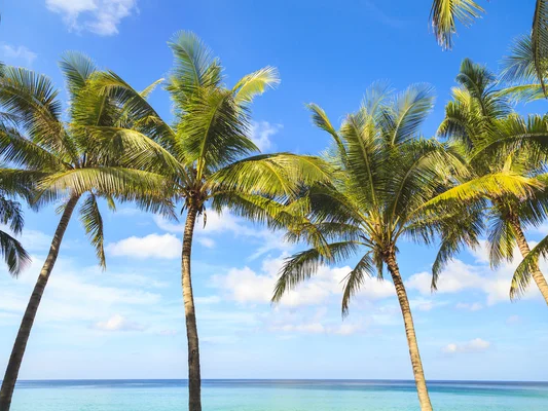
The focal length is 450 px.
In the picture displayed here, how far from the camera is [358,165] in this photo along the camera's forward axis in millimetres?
11758

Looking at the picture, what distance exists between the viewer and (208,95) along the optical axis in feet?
32.4

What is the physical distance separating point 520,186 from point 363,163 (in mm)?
4151

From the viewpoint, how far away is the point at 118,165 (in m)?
11.2

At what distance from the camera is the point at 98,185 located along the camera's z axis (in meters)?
9.00

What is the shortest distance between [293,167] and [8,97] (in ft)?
23.5

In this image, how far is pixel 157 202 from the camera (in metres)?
11.3

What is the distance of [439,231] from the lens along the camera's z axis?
1309 centimetres

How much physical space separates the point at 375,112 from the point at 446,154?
7.48ft

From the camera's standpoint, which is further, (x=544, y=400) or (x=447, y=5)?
(x=544, y=400)

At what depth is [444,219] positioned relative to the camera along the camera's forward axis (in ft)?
41.0

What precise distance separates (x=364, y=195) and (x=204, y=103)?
4.77 m

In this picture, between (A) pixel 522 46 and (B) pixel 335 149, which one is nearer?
(A) pixel 522 46

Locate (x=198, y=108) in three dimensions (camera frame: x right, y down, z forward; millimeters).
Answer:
(-1673, -2165, 10080)

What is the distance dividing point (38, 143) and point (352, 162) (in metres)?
8.22

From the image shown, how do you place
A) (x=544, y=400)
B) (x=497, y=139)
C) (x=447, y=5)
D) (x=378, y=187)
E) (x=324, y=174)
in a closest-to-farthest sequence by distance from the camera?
(x=447, y=5)
(x=497, y=139)
(x=324, y=174)
(x=378, y=187)
(x=544, y=400)

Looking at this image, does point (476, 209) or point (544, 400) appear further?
point (544, 400)

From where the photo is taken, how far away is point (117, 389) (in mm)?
76329

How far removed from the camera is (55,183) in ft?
27.1

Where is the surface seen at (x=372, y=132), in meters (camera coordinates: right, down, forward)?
(2.54, -1.90, 11.77)

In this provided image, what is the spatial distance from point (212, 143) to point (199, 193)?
121 centimetres

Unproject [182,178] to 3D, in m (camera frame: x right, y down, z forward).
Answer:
(-2.09, -0.62, 10.34)

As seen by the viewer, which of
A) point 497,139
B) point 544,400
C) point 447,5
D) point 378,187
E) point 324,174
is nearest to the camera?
point 447,5
